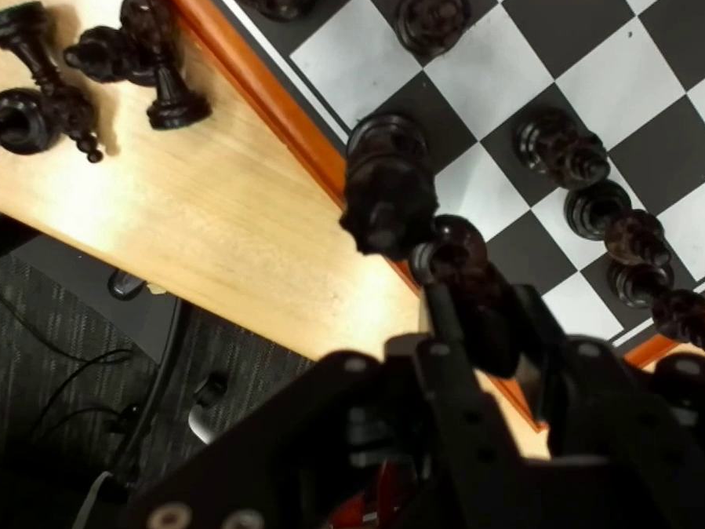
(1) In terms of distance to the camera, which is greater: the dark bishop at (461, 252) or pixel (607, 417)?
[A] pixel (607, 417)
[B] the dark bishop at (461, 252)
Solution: B
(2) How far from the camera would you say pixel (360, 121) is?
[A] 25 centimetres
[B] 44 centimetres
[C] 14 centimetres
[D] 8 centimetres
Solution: A
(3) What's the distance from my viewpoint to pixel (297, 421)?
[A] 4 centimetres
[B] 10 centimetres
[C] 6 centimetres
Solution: B
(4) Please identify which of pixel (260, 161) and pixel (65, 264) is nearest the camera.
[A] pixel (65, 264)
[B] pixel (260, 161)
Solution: B
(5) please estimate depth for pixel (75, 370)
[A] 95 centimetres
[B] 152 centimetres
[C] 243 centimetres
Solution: B
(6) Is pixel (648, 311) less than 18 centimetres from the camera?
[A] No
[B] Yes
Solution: A
